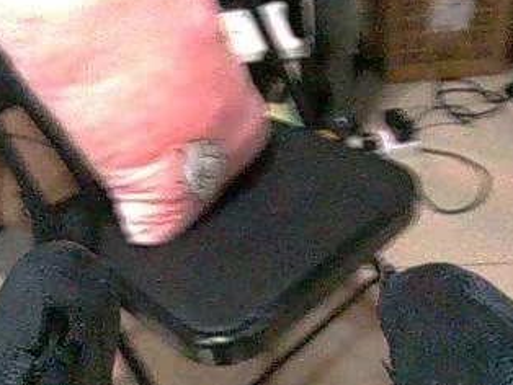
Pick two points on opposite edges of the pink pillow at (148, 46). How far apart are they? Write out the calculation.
Real span ≈ 22.6 cm
Edge pixels: (52, 111), (215, 3)
Span in pixels = √((215 − 52)² + (111 − 3)²) = 196 px
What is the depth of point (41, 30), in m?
0.672
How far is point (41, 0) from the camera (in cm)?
66.9
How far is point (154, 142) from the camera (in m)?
0.721
